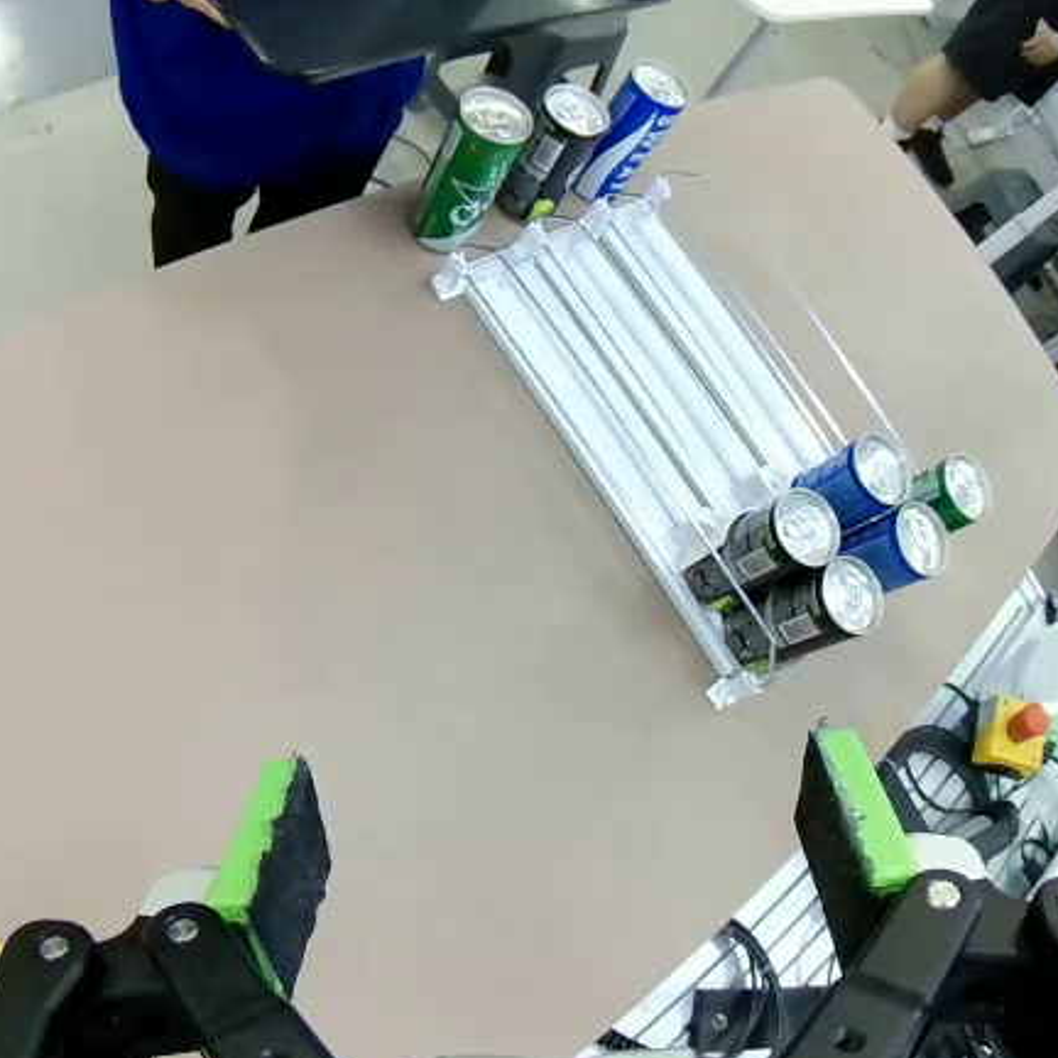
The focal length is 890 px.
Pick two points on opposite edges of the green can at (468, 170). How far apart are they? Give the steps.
Actual span ≈ 5.0 cm
Endpoints: (436, 154), (500, 186)
Span in the image = √((500 - 436)² + (186 - 154)²) = 72 px
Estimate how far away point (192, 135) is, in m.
0.78
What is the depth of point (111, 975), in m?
0.09
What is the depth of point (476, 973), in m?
0.50
